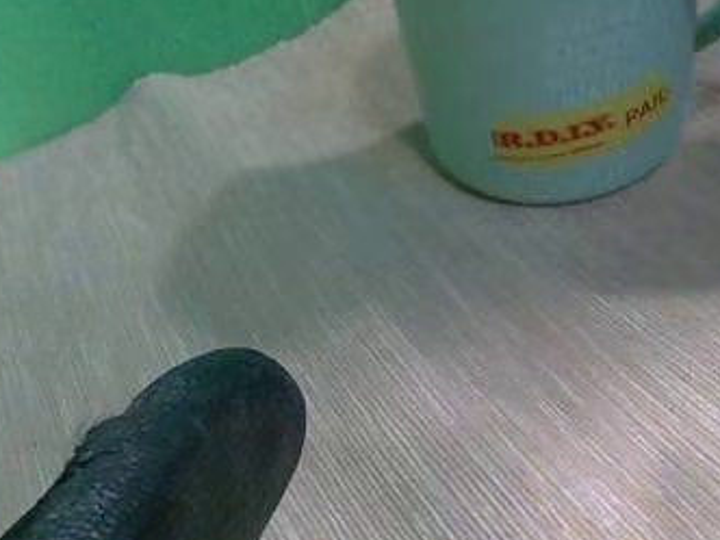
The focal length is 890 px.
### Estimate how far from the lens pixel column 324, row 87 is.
313 mm.

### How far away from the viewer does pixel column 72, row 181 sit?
312 mm.

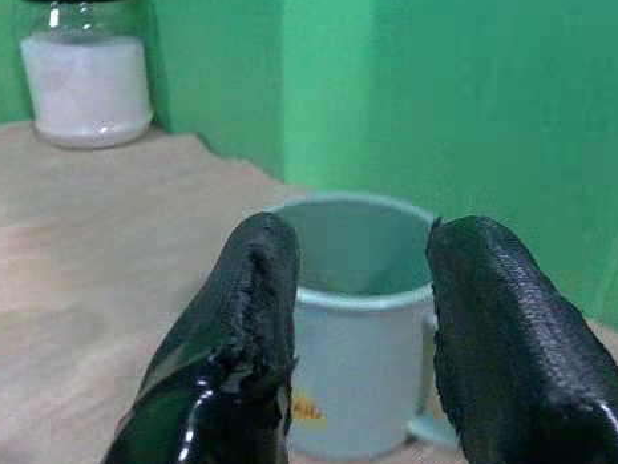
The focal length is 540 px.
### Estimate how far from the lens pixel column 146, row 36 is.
516 mm.

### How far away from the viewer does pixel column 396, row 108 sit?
332 mm.

